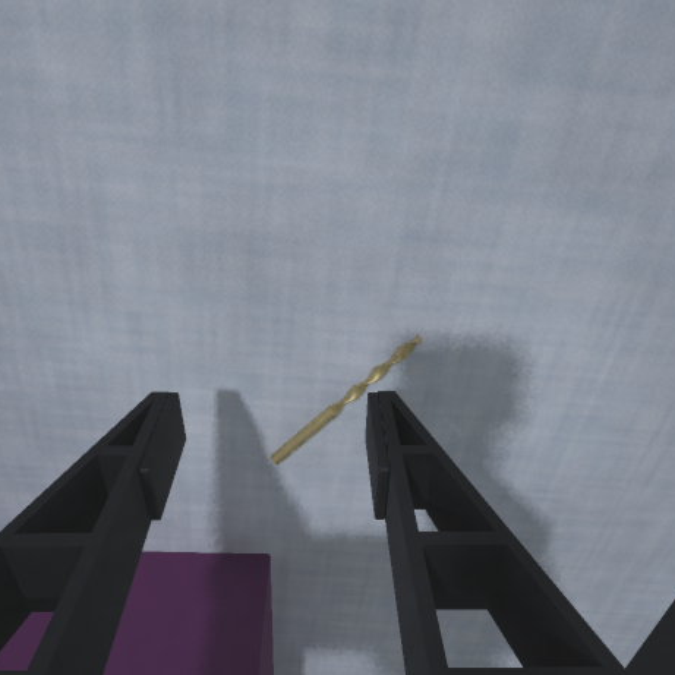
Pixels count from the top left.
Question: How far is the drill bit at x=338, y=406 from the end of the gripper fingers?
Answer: 3.6 cm

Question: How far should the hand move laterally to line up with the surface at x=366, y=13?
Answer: right 2.1 cm

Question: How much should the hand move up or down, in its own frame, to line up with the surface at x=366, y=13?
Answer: up 8.3 cm

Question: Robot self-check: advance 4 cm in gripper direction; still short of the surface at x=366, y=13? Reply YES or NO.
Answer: NO

